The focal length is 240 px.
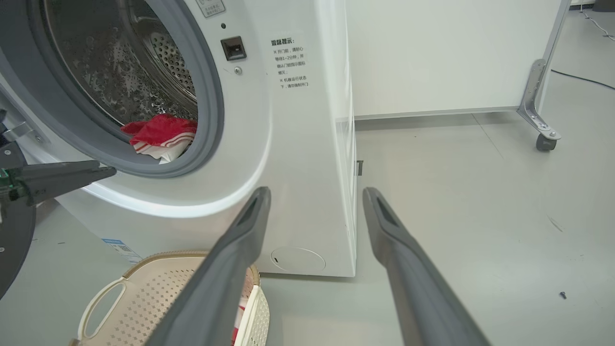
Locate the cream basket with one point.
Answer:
[159,292]

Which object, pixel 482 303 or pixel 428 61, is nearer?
pixel 482 303

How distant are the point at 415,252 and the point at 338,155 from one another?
20.1 cm

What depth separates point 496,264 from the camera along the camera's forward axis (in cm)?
43.9

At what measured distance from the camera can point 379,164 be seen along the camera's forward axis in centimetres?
72.2

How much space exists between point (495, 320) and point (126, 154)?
0.649m

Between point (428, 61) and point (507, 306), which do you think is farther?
point (428, 61)

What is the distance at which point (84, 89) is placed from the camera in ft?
1.216

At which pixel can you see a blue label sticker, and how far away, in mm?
[116,245], 505 mm

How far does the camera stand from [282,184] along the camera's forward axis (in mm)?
304

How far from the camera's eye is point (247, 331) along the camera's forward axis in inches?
11.97

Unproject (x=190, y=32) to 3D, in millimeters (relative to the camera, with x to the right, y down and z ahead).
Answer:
(-107, -129, 217)

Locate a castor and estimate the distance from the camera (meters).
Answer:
(545, 141), 0.625 meters

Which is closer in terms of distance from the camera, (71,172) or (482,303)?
(71,172)

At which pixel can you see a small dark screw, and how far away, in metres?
(561, 294), 0.375 metres

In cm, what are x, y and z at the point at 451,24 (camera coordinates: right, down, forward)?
(38.6, -38.8, 60.9)

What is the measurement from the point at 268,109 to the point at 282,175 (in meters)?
0.084

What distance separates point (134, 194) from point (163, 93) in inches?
12.23

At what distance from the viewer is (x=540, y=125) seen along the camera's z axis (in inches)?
25.60

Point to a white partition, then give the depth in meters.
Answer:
(456, 58), 0.662 meters

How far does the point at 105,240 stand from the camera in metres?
0.494

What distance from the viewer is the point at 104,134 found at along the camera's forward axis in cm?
36.7
